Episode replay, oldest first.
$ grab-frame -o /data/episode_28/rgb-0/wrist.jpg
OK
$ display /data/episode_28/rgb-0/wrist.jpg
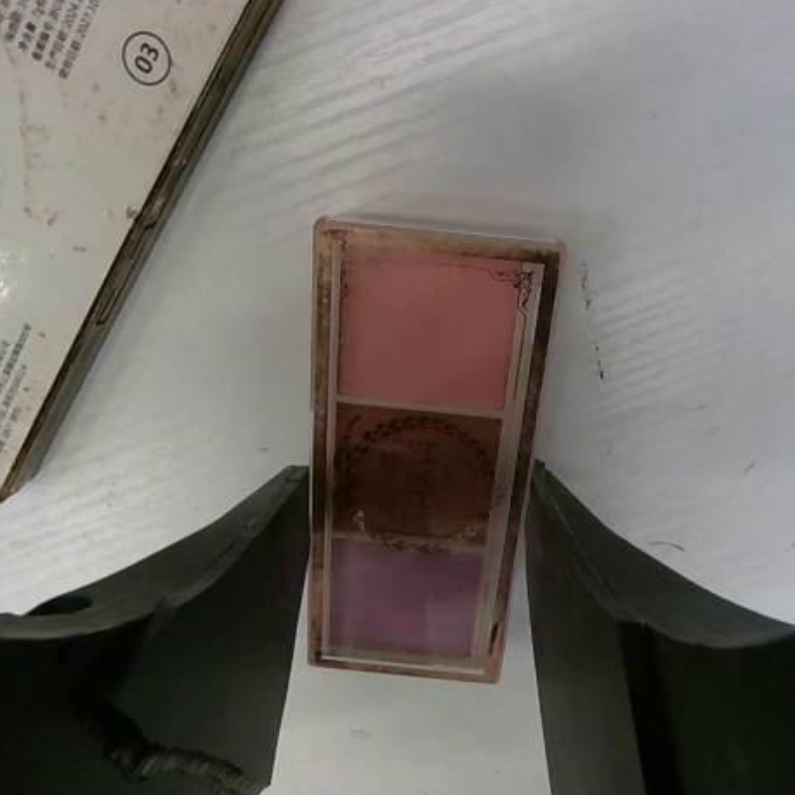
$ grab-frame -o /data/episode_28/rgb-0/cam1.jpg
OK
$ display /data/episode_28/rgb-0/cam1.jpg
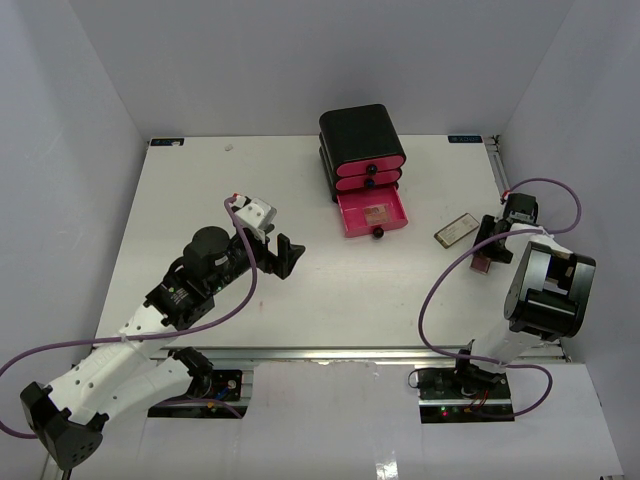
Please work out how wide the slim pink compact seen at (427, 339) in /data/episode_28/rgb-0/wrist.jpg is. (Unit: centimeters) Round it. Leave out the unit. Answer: 5
